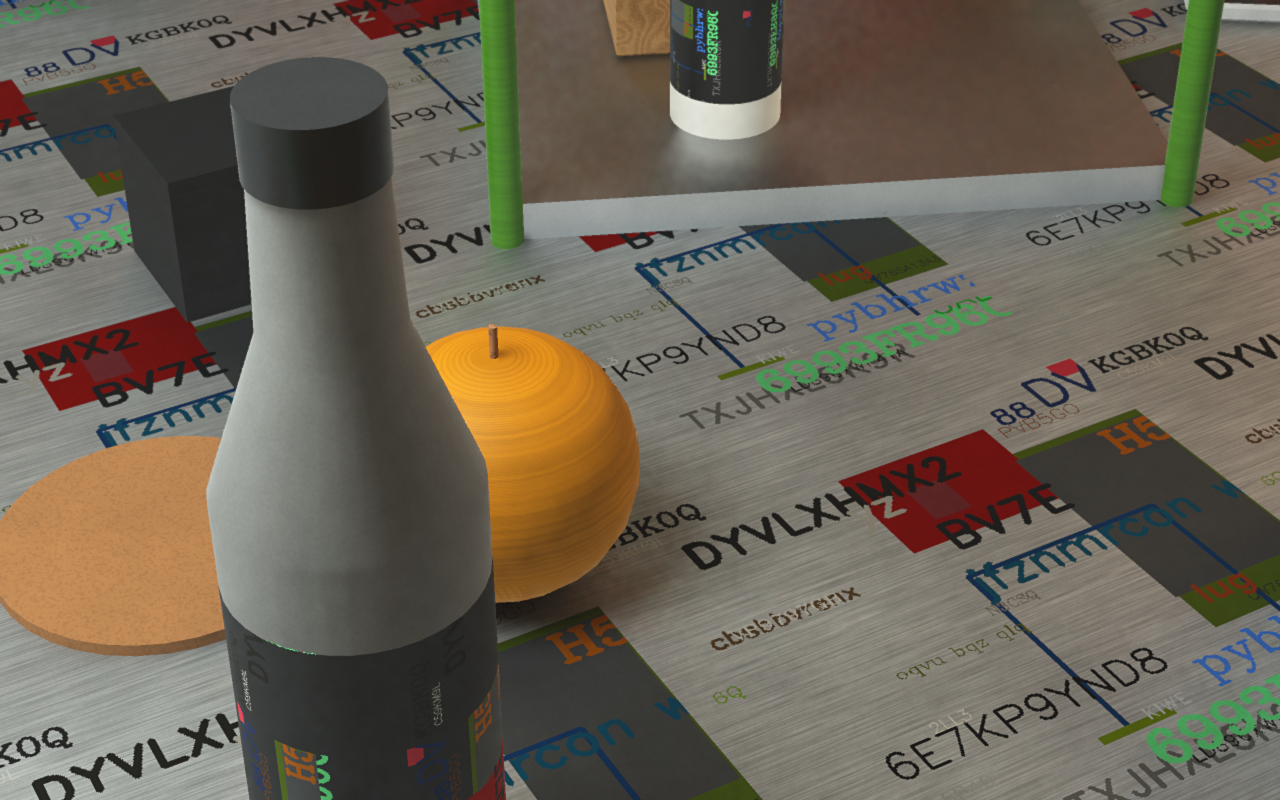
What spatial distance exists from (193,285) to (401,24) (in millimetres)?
240

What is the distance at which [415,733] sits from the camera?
0.49 meters

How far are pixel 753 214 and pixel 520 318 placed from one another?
4.13 inches

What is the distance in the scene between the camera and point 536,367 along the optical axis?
24.93 inches

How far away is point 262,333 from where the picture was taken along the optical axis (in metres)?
0.45

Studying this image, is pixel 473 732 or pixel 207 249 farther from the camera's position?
pixel 207 249

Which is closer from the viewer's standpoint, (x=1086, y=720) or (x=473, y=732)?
(x=473, y=732)

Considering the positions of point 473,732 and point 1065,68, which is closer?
point 473,732

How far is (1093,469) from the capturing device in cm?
71.6

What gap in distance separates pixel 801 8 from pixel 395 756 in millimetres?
540

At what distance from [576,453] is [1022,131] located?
31.7 centimetres

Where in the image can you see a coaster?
[117,551]

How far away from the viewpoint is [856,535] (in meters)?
0.69

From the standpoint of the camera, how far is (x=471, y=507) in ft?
1.56

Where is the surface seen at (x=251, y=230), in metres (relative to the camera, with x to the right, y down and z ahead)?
(-0.076, -0.033, 0.440)

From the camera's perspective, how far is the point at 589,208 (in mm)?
829

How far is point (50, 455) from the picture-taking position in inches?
28.54

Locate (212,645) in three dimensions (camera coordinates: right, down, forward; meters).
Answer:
(-0.123, 0.071, 0.649)
